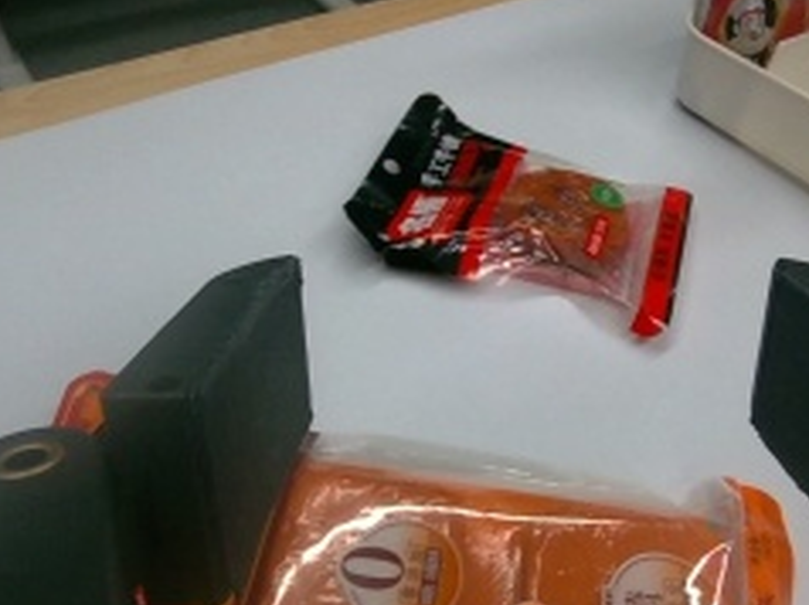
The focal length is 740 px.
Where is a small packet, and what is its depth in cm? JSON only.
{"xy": [470, 209], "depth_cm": 34.1}
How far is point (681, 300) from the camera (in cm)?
34.4
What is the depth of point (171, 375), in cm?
7.3
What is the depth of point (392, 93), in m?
0.43
